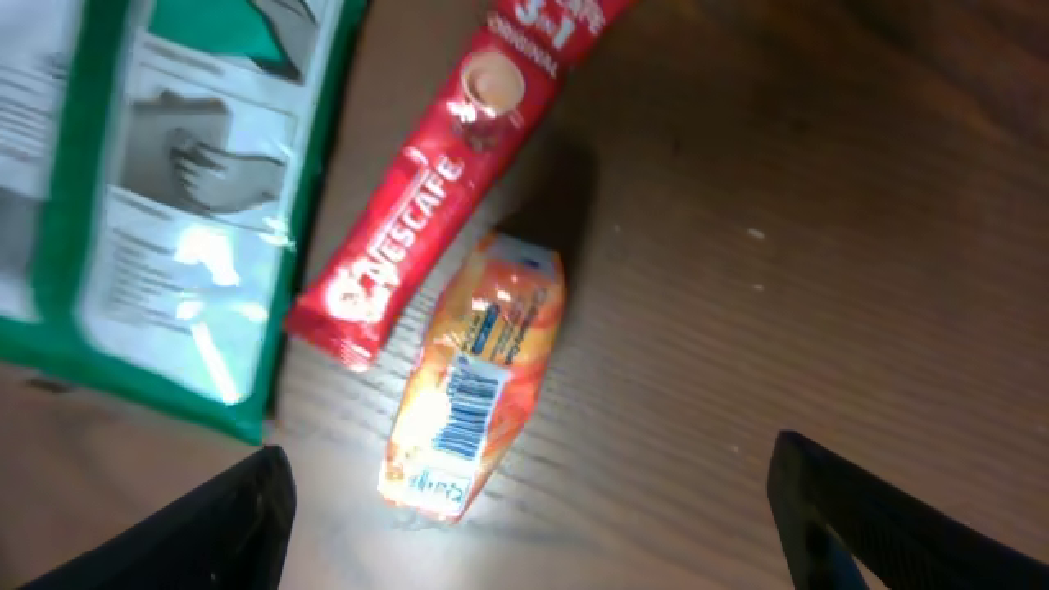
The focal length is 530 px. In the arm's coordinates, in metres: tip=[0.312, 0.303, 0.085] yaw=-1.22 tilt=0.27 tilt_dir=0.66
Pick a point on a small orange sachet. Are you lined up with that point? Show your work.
Small orange sachet: pixel (477, 369)
Spot straight below the gripper: (536, 390)
Offset right in the picture ≈ -0.015 m
Offset up in the picture ≈ 0.008 m
Picture right, in the arm's axes = (cos(yaw), sin(yaw)) = (cos(-1.22), sin(-1.22)) = (0.344, -0.939)
Picture up, in the arm's axes = (-sin(yaw), cos(yaw)) = (0.939, 0.344)
Move = offset right · picture right + offset up · picture up = -0.015 · (0.344, -0.939) + 0.008 · (0.939, 0.344) = (0.002, 0.017) m
New position = tip + move = (0.312, 0.303) + (0.002, 0.017) = (0.314, 0.320) m
Distance to move = √(0.002² + 0.017²) = 0.017 m
Lined up (within 0.02 m)? 0.017 < 0.02, so yes
